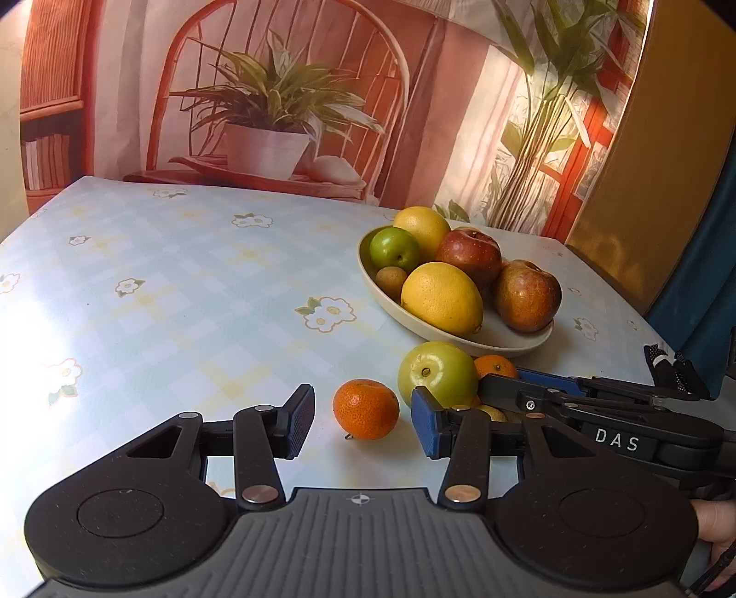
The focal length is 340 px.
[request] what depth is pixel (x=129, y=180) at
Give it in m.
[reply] 0.473 meters from the camera.
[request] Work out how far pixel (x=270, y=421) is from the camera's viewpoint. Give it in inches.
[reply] It's roughly 3.9 inches from the lens.
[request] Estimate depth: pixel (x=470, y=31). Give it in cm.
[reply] It's roughly 41.1 centimeters from the lens.
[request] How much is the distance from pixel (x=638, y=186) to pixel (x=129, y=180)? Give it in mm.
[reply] Just about 1074 millimeters.
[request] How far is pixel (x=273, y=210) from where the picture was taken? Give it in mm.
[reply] Depth: 387 millimeters.
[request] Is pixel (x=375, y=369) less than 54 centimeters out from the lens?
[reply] yep
